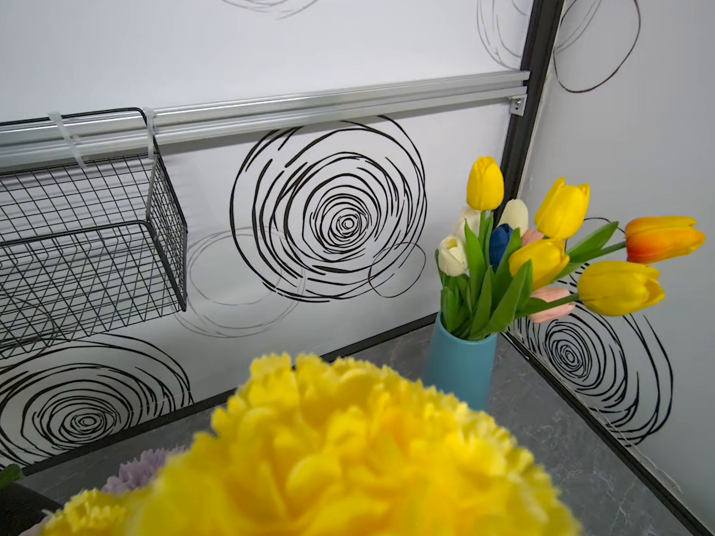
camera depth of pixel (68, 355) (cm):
49.1
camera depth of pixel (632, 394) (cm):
47.7
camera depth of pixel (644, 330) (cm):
43.8
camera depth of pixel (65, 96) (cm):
33.9
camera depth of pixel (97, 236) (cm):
41.3
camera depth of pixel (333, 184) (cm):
49.6
